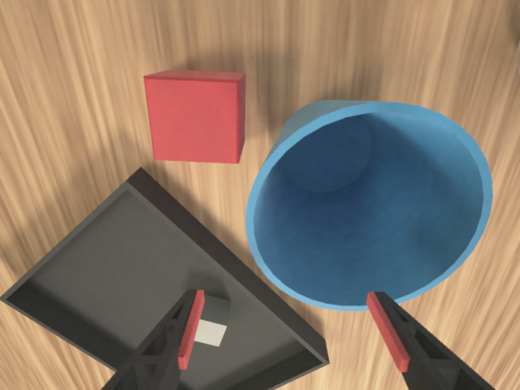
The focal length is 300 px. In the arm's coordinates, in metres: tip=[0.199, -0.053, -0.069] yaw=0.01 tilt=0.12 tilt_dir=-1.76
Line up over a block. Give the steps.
Block: pixel (197, 115)
Going straight down, the gripper lands at: (283, 256)
Offset right in the image: about -0.041 m
Offset up in the image: about 0.054 m
Image right, in the arm's axes = (cos(yaw), sin(yaw)) = (cos(0.01), sin(0.01)) = (1.000, 0.010)
Image up, in the arm's axes = (-sin(yaw), cos(yaw)) = (-0.010, 1.000)
Move = offset right * image right + offset up * image up = -0.041 * (1.000, 0.010) + 0.054 * (-0.010, 1.000) = (-0.042, 0.054) m
Goal = tip + move = (0.199, -0.053) + (-0.042, 0.054) = (0.157, 0.001) m
Distance to move = sqrt((-0.042)^2 + 0.054^2) = 0.068 m
Already lined up (within 0.02 m)? 0.068 >= 0.02, so no
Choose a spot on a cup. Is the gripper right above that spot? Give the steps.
Cup: pixel (366, 202)
Going straight down, the gripper lands at: (283, 256)
Offset right in the image: about 0.049 m
Offset up in the image: about 0.005 m
Image right, in the arm's axes = (cos(yaw), sin(yaw)) = (cos(0.01), sin(0.01)) = (1.000, 0.010)
Image up, in the arm's axes = (-sin(yaw), cos(yaw)) = (-0.010, 1.000)
Move = offset right * image right + offset up * image up = 0.049 * (1.000, 0.010) + 0.005 * (-0.010, 1.000) = (0.049, 0.005) m
Goal = tip + move = (0.199, -0.053) + (0.049, 0.005) = (0.248, -0.048) m
Distance to move = sqrt(0.049^2 + 0.005^2) = 0.049 m
Lined up (within 0.02 m)? 0.049 >= 0.02, so no
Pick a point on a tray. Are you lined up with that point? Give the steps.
Tray: pixel (148, 278)
Going straight down, the gripper lands at: (283, 256)
Offset right in the image: about -0.099 m
Offset up in the image: about -0.080 m
Image right, in the arm's axes = (cos(yaw), sin(yaw)) = (cos(0.01), sin(0.01)) = (1.000, 0.010)
Image up, in the arm's axes = (-sin(yaw), cos(yaw)) = (-0.010, 1.000)
Move = offset right * image right + offset up * image up = -0.099 * (1.000, 0.010) + (-0.080) * (-0.010, 1.000) = (-0.098, -0.081) m
Goal = tip + move = (0.199, -0.053) + (-0.098, -0.081) = (0.101, -0.134) m
Distance to move = sqrt((-0.098)^2 + (-0.081)^2) = 0.127 m
Lined up (within 0.02 m)? 0.127 >= 0.02, so no
